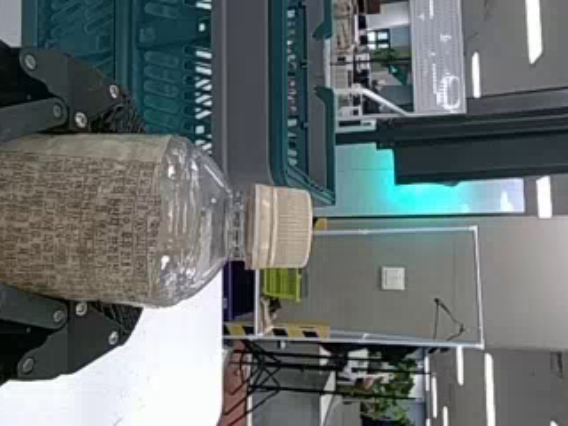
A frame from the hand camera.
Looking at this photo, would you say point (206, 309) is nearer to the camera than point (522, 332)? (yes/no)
Yes
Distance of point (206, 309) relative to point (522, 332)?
1.96 m
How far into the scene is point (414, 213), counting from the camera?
2.23 m
